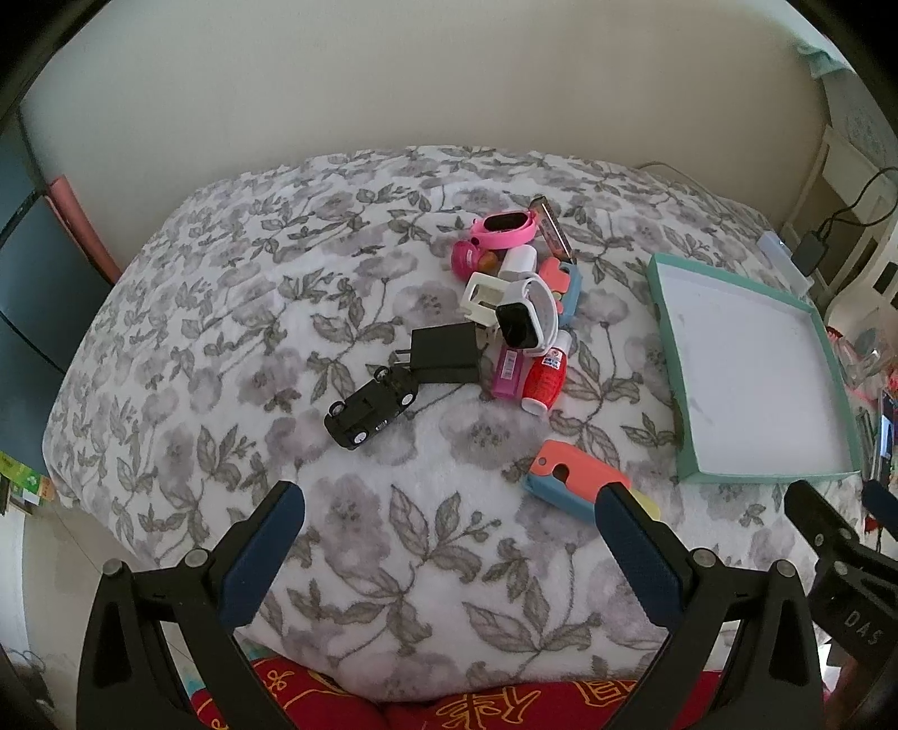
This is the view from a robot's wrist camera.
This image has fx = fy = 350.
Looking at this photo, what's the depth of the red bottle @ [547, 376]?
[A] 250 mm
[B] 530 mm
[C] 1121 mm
[A] 250 mm
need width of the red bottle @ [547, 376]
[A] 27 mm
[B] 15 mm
[A] 27 mm
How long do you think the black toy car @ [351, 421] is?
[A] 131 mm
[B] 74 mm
[B] 74 mm
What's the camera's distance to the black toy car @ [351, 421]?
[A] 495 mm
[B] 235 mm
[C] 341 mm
[B] 235 mm
